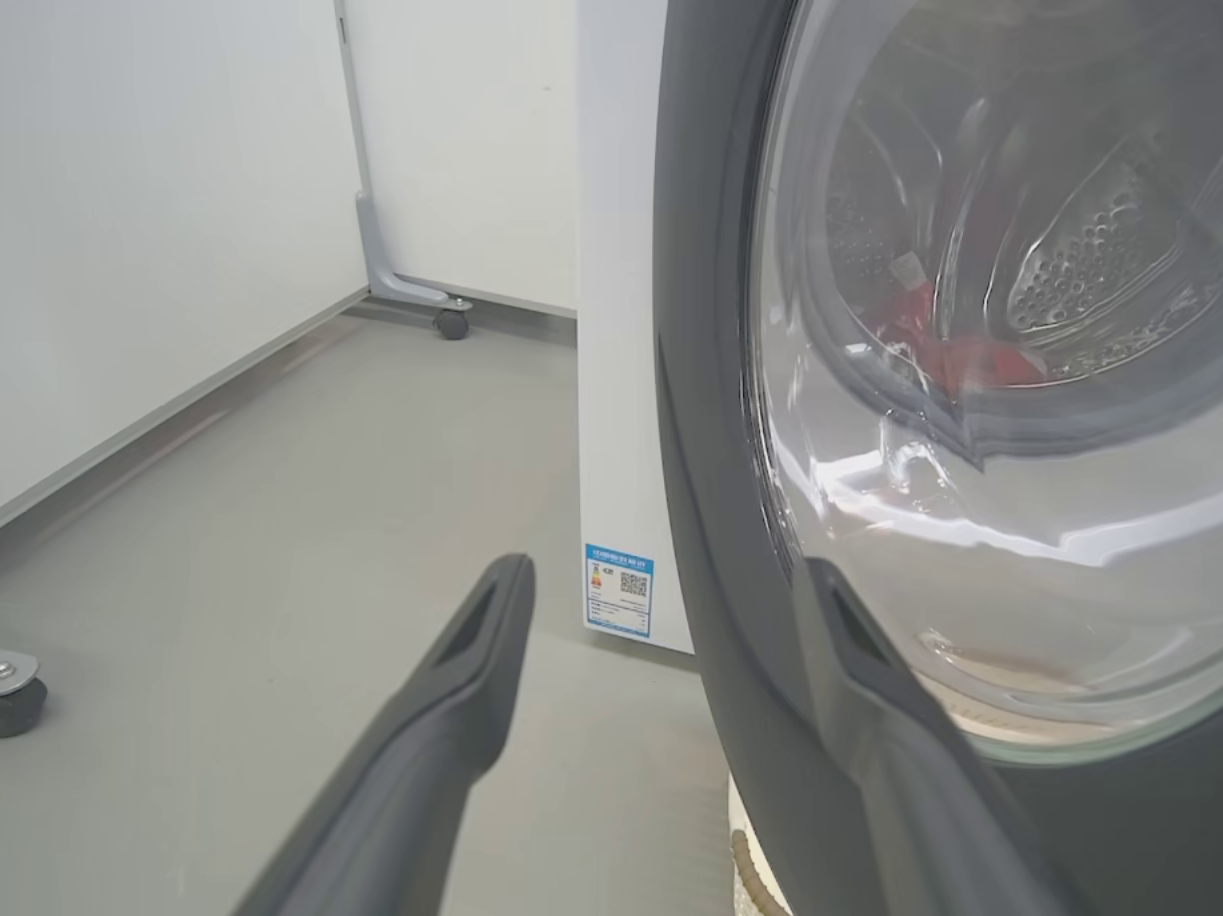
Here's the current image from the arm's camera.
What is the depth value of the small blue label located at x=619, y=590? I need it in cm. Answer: Around 58.4 cm
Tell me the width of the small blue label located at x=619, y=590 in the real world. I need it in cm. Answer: Around 6.1 cm
